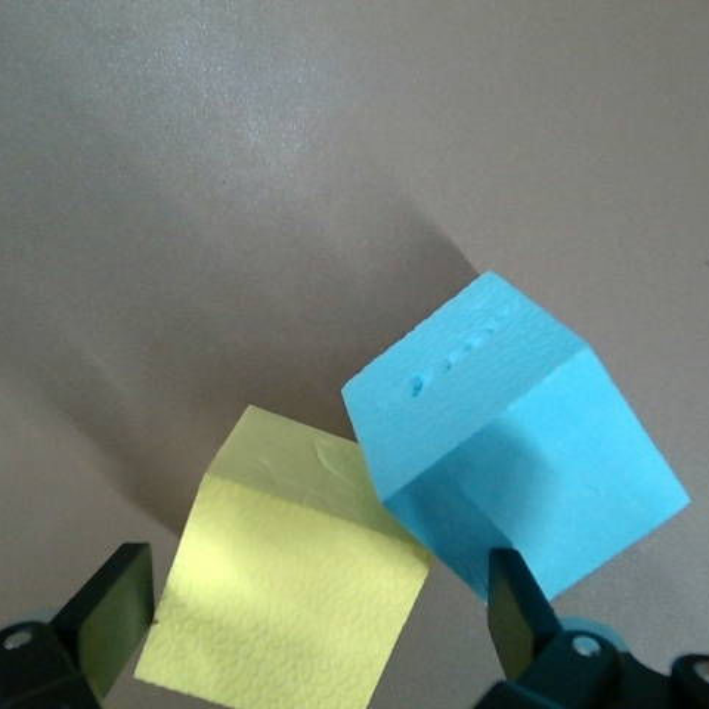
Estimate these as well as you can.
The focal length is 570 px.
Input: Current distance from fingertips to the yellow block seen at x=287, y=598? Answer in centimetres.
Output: 2.4 centimetres away.
